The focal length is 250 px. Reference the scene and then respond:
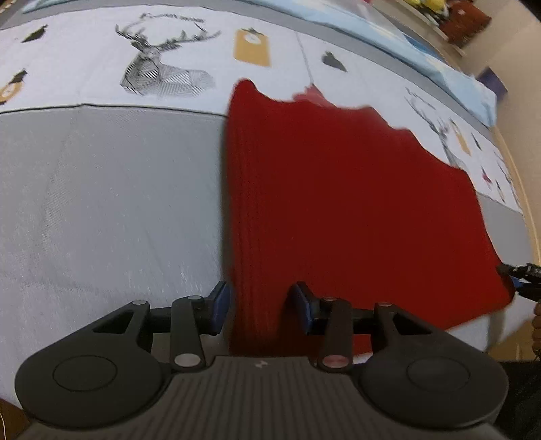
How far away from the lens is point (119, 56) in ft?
0.843

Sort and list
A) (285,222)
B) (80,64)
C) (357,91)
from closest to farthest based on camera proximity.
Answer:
(285,222) < (80,64) < (357,91)

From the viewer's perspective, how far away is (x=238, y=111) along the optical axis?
0.245m

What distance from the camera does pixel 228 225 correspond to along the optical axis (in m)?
0.232

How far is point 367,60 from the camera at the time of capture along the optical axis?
1.565ft

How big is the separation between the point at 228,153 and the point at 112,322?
183 mm

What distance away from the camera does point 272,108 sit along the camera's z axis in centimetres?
25.3

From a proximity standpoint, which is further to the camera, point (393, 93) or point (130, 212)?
point (393, 93)

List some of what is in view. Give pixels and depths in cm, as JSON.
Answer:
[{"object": "grey bedsheet", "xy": [100, 202], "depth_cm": 19.8}, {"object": "red knit garment", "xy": [338, 202], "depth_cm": 22.6}, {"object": "light blue folded sheet", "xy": [386, 34], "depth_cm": 58.5}]

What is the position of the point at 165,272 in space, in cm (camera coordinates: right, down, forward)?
(-8.3, 3.8, 20.0)

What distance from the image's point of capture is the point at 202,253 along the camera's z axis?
216 millimetres

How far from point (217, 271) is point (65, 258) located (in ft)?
0.469

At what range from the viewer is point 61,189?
186mm

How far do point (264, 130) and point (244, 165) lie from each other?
4.8cm

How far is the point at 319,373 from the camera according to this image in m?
0.054

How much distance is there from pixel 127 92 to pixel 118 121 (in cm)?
5.0

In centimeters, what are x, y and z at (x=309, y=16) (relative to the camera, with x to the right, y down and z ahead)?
(11.7, -53.3, 46.8)

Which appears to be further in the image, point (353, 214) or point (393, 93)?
point (393, 93)
